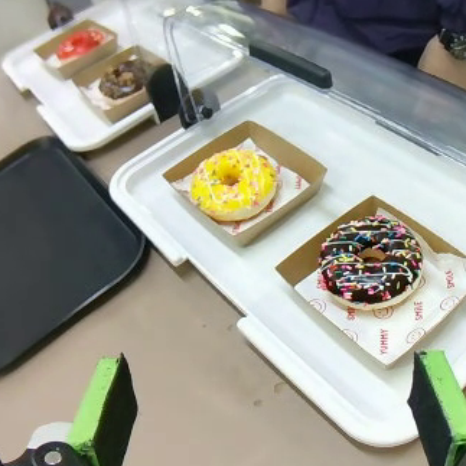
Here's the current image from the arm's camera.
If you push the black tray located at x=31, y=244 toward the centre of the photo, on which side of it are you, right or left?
Left.

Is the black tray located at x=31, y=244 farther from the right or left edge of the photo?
Right.

